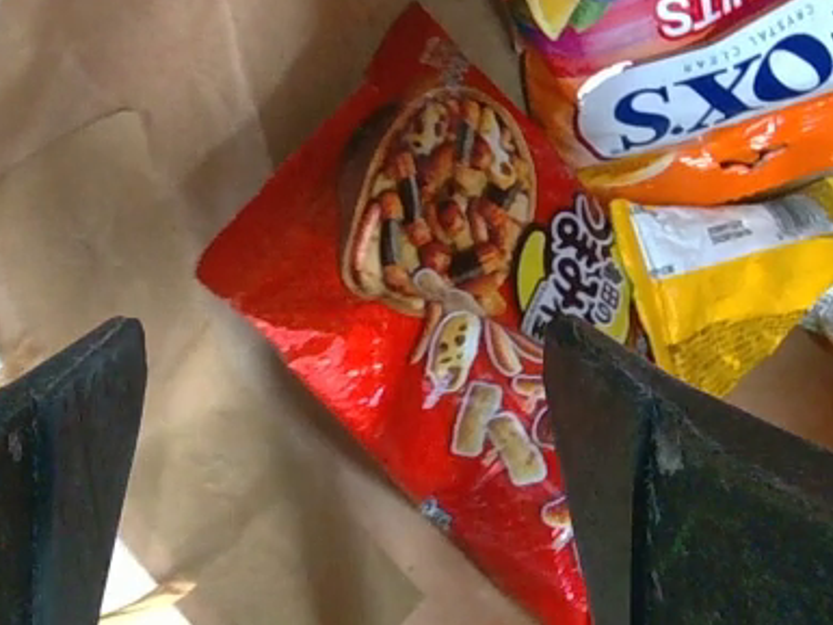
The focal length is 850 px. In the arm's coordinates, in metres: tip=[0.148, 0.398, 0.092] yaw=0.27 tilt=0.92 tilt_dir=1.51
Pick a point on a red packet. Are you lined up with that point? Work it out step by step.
Red packet: pixel (477, 275)
Where the gripper would land if lowered vertically: (292, 315)
Error right in the picture ~ 0.051 m
Error up in the picture ~ 0.006 m
Picture right, in the arm's axes = (cos(yaw), sin(yaw)) = (cos(0.27), sin(0.27)) = (0.964, 0.267)
Picture up, in the arm's axes = (-sin(yaw), cos(yaw)) = (-0.267, 0.964)
Move = error right * picture right + error up * picture up = 0.051 * (0.964, 0.267) + 0.006 * (-0.267, 0.964) = (0.048, 0.019) m
New position = tip + move = (0.148, 0.398) + (0.048, 0.019) = (0.196, 0.417) m
Distance to move = sqrt(0.048**2 + 0.019**2) = 0.052 m
Lined up (within 0.02 m)? 0.052 >= 0.02, so no
